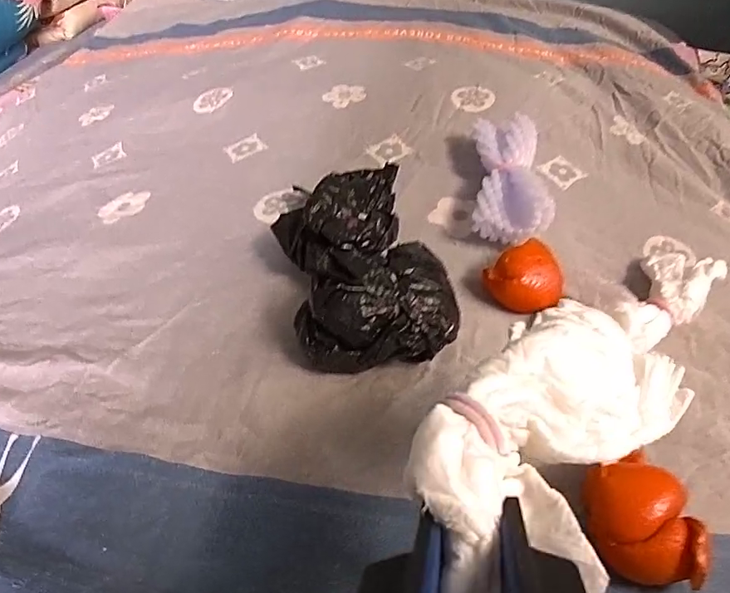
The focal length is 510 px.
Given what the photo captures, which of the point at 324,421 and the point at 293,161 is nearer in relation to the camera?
the point at 324,421

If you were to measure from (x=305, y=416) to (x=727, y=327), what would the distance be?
271 millimetres

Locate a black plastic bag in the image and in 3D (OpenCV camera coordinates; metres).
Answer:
(366, 293), at (0.001, -0.001, 0.240)

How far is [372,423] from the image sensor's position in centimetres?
23.7

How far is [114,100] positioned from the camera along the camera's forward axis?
1.862 ft

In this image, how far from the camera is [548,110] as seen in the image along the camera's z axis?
1.538ft

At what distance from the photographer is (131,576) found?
18.1cm

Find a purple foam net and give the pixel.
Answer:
(508,194)

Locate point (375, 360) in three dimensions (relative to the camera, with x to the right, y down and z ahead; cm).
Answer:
(0.5, 3.2, 25.1)

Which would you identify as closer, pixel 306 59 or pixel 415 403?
pixel 415 403

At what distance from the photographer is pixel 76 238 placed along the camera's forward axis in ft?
1.232

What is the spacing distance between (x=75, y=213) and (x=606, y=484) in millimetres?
451

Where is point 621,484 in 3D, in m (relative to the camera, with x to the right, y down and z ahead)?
(0.100, 0.073, 0.173)

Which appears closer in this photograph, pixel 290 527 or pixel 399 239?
pixel 290 527

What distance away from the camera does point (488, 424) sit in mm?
118

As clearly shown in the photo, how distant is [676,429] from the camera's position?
22.3cm

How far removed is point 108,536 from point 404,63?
0.554 meters

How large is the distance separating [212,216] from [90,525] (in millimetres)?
243

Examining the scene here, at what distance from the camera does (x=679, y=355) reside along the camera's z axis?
0.857 ft
